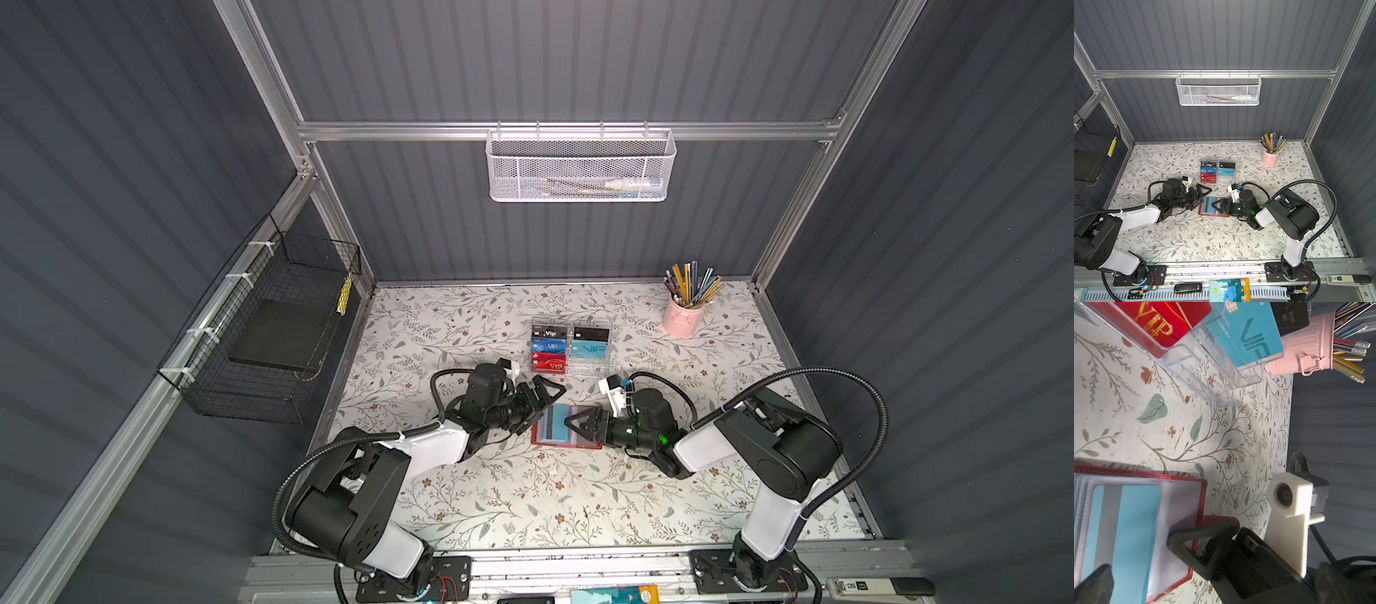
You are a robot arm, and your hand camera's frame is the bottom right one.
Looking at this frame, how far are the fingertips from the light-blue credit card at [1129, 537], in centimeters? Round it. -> 8
